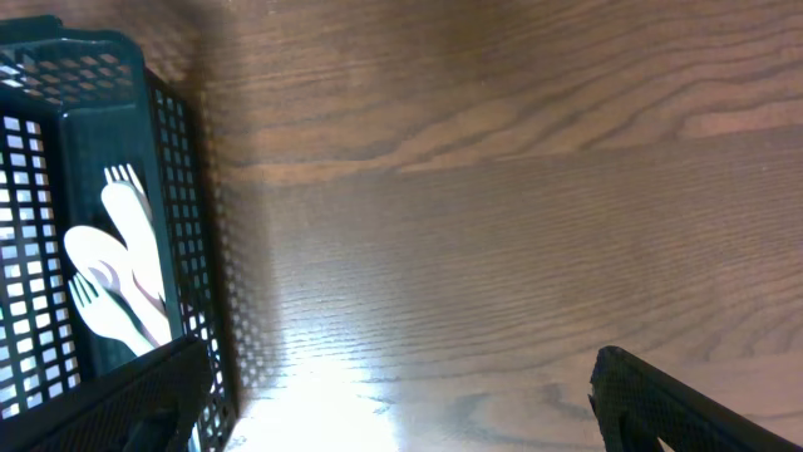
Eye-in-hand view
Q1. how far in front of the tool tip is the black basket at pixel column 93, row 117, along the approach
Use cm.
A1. Around 23.7 cm

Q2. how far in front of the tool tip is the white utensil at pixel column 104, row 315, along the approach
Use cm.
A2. Around 15.9 cm

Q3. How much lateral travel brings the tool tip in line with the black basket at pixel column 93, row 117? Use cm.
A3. 23.2 cm to the left

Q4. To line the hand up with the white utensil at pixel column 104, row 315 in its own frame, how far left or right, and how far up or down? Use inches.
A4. 8.2 in to the left and 4.2 in down

